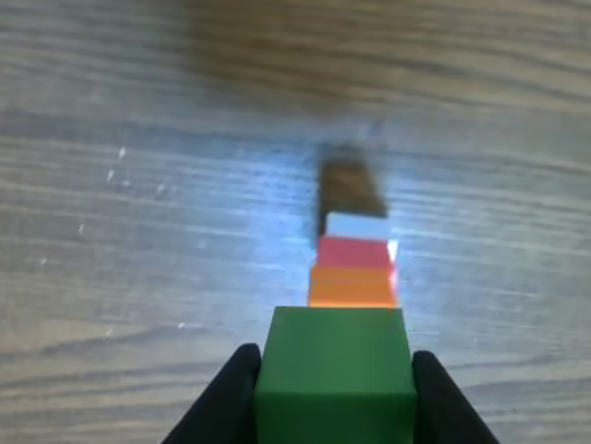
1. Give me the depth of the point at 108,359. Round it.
Close to 25 cm.
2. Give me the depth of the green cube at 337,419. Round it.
Close to 8 cm.
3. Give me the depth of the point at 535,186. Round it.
Close to 21 cm.
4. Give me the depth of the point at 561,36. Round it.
Close to 19 cm.
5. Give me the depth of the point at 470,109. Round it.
Close to 20 cm.
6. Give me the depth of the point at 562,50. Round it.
Close to 19 cm.
